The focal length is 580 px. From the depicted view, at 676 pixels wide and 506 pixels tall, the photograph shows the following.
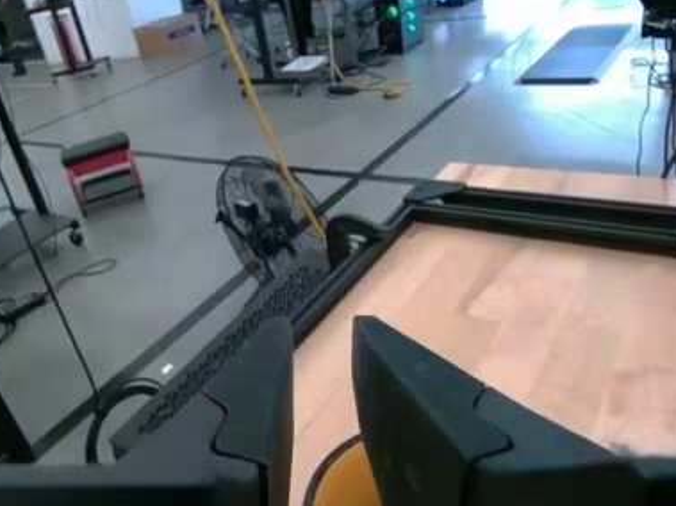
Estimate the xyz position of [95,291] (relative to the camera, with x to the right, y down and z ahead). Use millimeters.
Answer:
(-1080, 172, 2460)

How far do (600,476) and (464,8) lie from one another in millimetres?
6411

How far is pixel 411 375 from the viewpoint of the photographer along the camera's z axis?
0.08m

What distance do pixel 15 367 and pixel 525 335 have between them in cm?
209.8

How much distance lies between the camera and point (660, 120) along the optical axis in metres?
3.12

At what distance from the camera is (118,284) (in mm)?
2479

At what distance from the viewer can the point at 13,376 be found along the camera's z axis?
2.02 metres

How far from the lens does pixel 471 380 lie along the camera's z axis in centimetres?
8.2

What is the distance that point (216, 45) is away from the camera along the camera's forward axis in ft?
21.05

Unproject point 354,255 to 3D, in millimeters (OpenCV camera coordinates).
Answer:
(16, 3, 665)

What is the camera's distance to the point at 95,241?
2.90m

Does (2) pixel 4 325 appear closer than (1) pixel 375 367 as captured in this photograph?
No

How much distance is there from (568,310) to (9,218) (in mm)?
3411

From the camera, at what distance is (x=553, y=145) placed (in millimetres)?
3075

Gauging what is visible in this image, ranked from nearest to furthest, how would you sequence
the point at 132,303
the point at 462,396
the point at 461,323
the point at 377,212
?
1. the point at 462,396
2. the point at 461,323
3. the point at 132,303
4. the point at 377,212

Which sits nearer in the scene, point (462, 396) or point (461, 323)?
point (462, 396)

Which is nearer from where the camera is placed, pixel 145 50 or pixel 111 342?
pixel 111 342

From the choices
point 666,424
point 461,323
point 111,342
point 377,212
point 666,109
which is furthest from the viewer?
point 666,109

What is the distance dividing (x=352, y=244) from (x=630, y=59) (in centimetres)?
403.3

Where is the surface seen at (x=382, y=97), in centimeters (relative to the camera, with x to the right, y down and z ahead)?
(31.1, -113.9, 424.8)

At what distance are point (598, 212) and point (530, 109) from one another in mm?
3086

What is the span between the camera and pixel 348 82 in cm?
460.7
